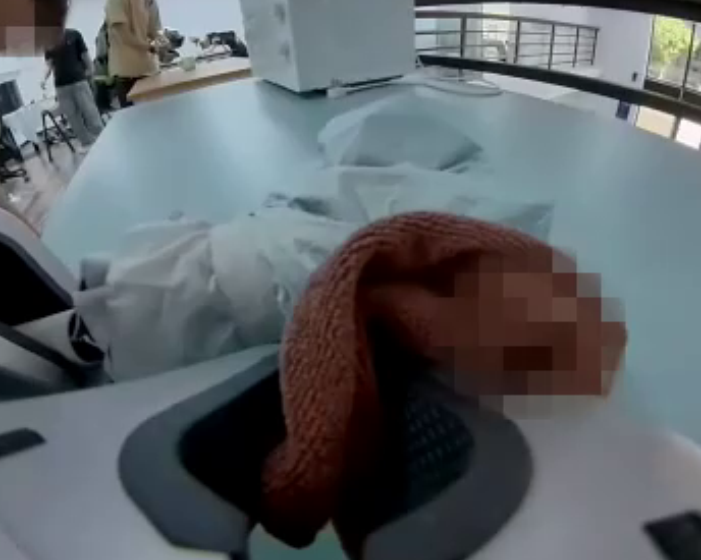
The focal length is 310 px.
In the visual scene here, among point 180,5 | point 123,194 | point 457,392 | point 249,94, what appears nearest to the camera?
point 457,392

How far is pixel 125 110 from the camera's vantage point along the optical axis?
0.67m

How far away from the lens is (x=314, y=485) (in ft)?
0.25

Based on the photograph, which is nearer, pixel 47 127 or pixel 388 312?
pixel 388 312

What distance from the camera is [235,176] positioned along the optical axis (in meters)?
0.31

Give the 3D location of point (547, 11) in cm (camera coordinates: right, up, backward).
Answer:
(336.4, 412.8, -334.6)

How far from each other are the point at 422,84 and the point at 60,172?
3.99 meters

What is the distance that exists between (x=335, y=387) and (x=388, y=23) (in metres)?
0.70

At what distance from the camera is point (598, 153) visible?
0.30 meters

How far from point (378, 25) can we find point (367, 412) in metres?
0.69

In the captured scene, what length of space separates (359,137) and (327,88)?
1.707 feet

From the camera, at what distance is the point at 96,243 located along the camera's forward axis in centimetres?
23.0

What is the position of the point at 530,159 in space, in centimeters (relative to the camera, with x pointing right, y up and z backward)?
(20.3, 12.4, -29.9)

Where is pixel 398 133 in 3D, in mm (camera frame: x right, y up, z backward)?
(24, 69, -135)

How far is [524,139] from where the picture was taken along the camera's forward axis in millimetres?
340

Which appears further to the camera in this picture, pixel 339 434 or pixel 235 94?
pixel 235 94

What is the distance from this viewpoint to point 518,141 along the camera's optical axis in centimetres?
33.6

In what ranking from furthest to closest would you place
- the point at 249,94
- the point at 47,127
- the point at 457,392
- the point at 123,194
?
the point at 47,127 > the point at 249,94 > the point at 123,194 > the point at 457,392

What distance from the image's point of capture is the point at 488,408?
7.2cm

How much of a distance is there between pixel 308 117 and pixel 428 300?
17.95 inches

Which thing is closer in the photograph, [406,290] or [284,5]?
[406,290]

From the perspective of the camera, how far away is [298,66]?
1.594 ft

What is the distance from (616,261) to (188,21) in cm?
627.3
